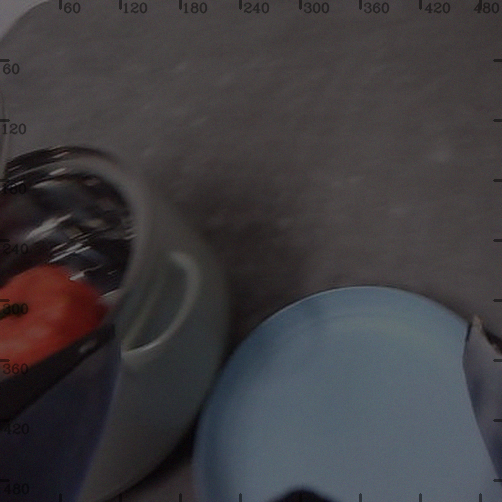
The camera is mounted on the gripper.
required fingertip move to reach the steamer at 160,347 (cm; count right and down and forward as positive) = [-7.2, 10.5, 15.9]
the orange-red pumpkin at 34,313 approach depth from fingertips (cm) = 22.5
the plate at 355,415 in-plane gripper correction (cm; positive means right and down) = [4.0, 17.7]
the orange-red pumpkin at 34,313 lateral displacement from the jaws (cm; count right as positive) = -17.0
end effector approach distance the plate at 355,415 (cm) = 19.2
